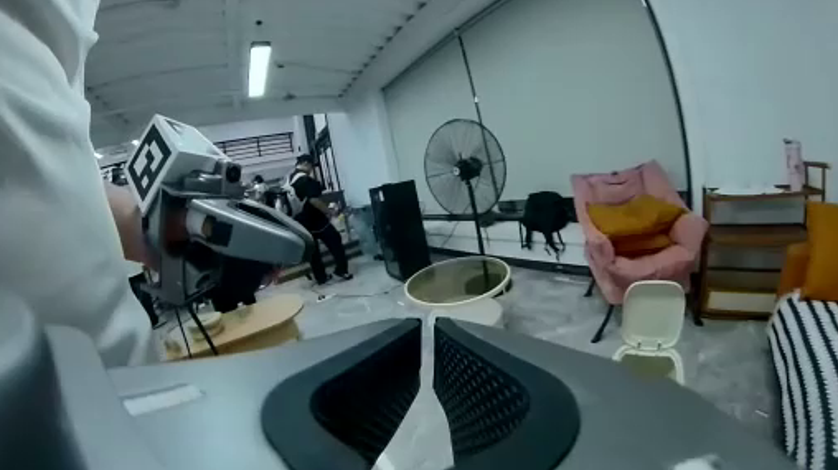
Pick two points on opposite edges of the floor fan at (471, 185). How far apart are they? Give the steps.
Actual size ≈ 63.5 cm
Edges: (424, 172), (500, 194)
Size in the image = √((500 − 424)² + (194 − 172)²) = 79 px
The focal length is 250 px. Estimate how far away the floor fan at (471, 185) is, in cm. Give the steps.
Distance = focal length × actual size / size in the image = 250 × 63.5 / 79 = 200.9 cm
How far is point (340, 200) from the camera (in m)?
4.601
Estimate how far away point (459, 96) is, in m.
2.649
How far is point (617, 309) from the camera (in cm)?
127.7
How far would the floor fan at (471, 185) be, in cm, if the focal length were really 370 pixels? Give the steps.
Distance = focal length × actual size / size in the image = 370 × 63.5 / 79 = 297.4 cm
